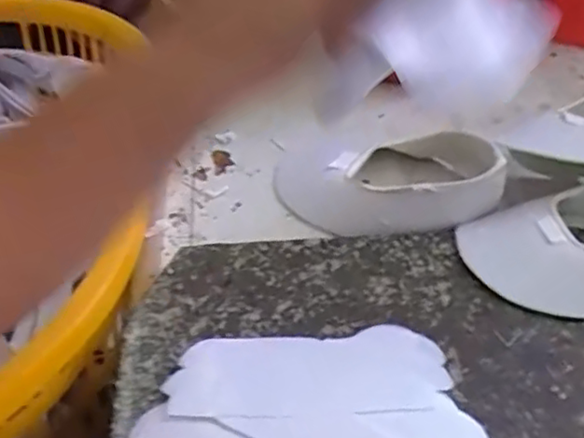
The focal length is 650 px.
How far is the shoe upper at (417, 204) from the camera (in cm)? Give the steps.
Opposite edges: (273, 188), (507, 172)
Real span ≈ 17.9 cm
Span in pixels = √((507 − 273)² + (188 − 172)²) = 235 px
Distance from the camera = focal length × real span / span in pixels = 650 × 17.9 / 235 = 49.5 cm
